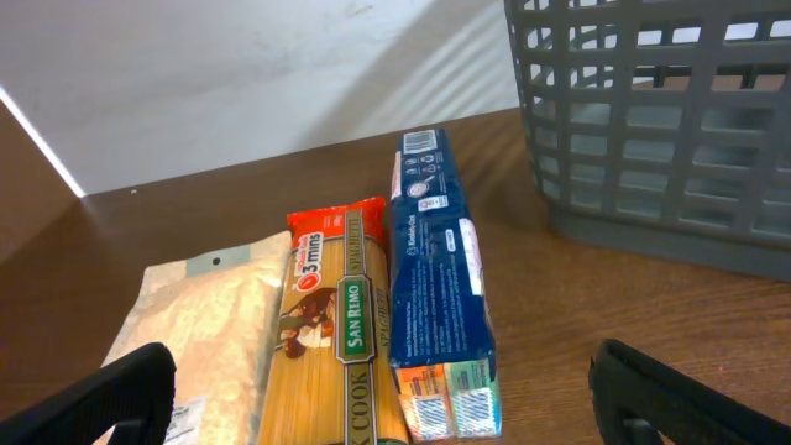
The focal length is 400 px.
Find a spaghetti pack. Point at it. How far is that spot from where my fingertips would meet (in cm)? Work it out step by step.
Where the fingertips would meet: at (392, 365), depth ≈ 9.5 cm
Spaghetti pack: at (440, 329), depth ≈ 19.9 cm
Forward = object depth - fingertip depth = 19.9 - 9.5 = 10.4 cm
Right of the fingertips ≈ 2.3 cm
Down from the fingertips ≈ 1.9 cm
Distance = √(forward² + right² + down²) = √(10.4² + 2.3² + 1.9²) = 10.8 cm
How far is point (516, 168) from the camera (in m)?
0.449
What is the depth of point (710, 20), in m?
0.184
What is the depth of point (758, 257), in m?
0.256
